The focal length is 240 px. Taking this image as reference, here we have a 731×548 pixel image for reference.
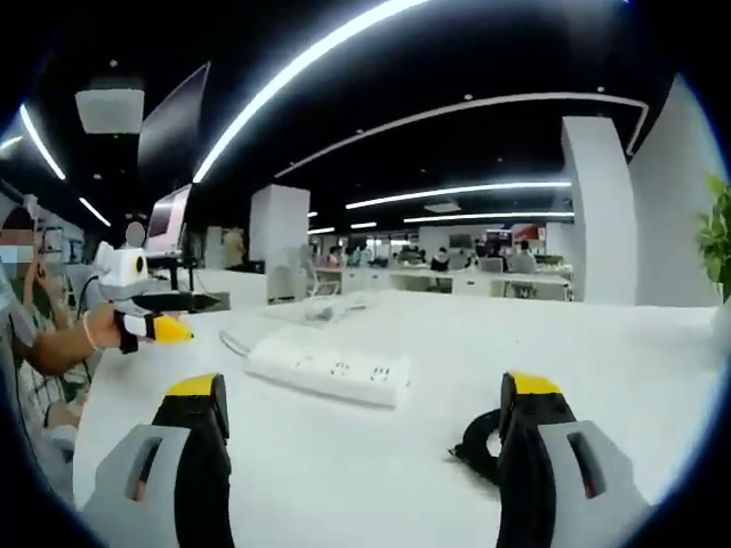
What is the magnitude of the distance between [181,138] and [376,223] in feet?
16.36

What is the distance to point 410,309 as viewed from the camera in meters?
0.72

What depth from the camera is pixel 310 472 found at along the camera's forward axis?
12.7 centimetres

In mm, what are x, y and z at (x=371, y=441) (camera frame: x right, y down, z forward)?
(7, 140, 165)

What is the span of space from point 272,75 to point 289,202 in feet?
9.75

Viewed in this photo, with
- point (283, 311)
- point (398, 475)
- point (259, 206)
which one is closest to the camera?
point (398, 475)

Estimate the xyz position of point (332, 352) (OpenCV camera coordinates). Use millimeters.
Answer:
(-40, 104, 303)

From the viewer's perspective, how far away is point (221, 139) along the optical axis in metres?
2.60

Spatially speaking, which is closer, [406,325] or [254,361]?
[254,361]

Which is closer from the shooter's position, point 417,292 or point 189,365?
point 189,365

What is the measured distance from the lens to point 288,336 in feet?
1.50

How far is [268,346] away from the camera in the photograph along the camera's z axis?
30.5 centimetres

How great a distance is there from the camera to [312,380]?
0.25 meters

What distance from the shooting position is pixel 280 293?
4.34 m

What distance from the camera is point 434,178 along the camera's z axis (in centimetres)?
440.6

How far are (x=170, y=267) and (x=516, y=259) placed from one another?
374.3 cm

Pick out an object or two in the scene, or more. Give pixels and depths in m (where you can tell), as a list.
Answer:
- monitor (169,217): 0.686 m
- power strip (331,370): 0.259 m
- black cable coil (474,443)

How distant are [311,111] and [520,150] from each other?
10.394 ft
